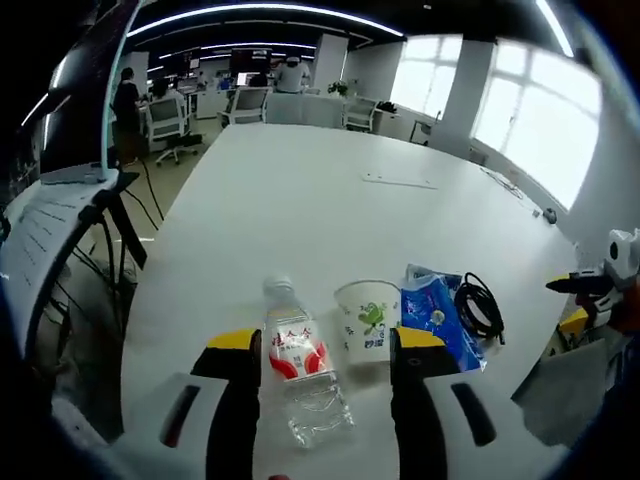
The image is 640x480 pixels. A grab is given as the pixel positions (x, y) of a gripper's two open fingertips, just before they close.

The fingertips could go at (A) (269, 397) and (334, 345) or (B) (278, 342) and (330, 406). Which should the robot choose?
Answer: A

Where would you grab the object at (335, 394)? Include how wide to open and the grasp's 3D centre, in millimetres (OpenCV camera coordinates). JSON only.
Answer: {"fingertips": [[256, 350], [322, 328]], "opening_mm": 68, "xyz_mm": [-34, 95, 179]}

